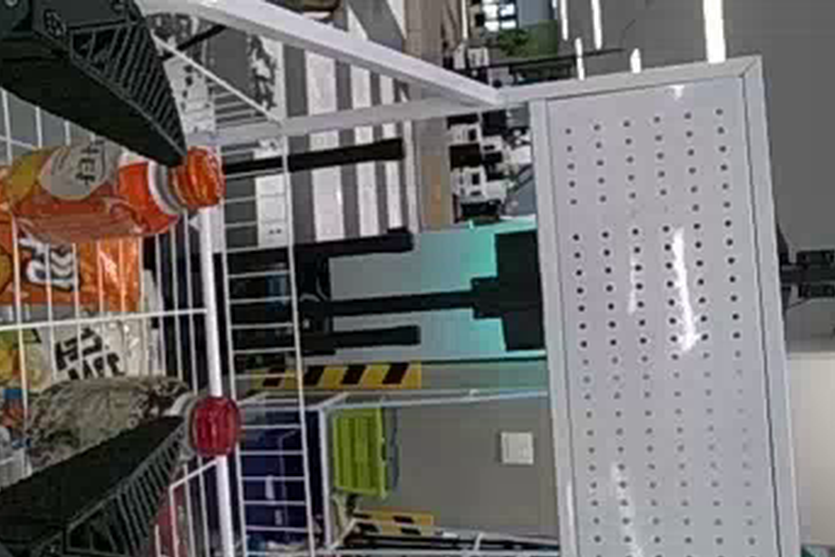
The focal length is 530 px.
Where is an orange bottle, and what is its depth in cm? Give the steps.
Position in the image: (93, 193)
Edge pixels: (9, 200), (222, 177)
Size in pixels = √((222 - 9)² + (200 - 177)²) = 214 px
Real size ≈ 13.2 cm
Distance from the camera = focal length · real size / size in pixels = 530 · 13.2 / 214 = 32.7 cm
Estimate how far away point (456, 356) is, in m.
2.16
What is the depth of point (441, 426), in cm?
215.2
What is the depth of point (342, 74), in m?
3.88
